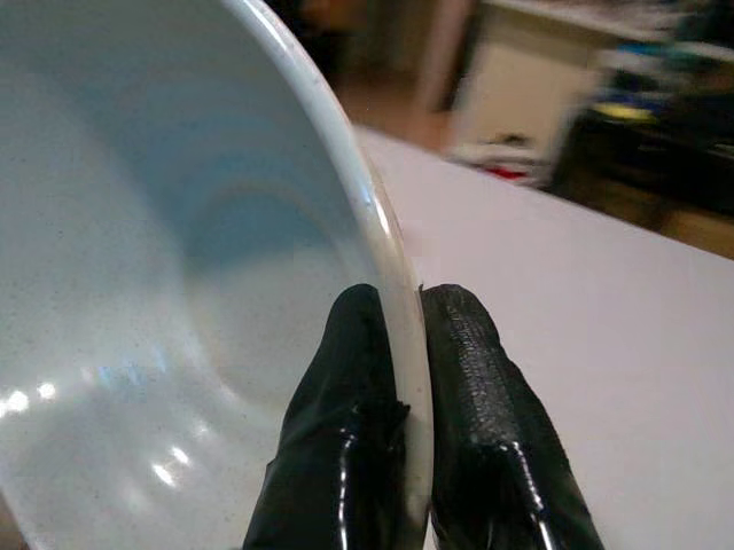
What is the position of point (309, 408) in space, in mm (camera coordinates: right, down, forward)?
(-8, 19, 62)

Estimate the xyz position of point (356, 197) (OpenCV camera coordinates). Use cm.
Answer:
(-0.1, -1.0, 6.2)

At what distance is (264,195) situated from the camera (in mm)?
112

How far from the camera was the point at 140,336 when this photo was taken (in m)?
0.14

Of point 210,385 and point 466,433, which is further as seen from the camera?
point 210,385

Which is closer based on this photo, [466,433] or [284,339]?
[466,433]

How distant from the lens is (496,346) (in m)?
0.07

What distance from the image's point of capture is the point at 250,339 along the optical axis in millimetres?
130

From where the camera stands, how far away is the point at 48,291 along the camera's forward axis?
0.452 ft

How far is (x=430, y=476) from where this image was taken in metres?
0.06

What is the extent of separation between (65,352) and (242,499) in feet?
0.23

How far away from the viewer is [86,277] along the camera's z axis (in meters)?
0.14

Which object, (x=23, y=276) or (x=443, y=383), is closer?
(x=443, y=383)

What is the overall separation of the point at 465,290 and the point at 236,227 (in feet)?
0.23

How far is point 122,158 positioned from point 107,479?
91mm

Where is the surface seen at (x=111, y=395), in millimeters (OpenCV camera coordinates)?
(-78, 39, 142)

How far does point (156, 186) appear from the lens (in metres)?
0.12

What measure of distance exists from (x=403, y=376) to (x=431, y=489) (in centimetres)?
1.6

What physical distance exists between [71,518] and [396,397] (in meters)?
0.12

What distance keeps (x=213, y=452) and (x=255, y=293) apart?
49mm

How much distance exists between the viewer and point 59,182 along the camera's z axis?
12.5 cm
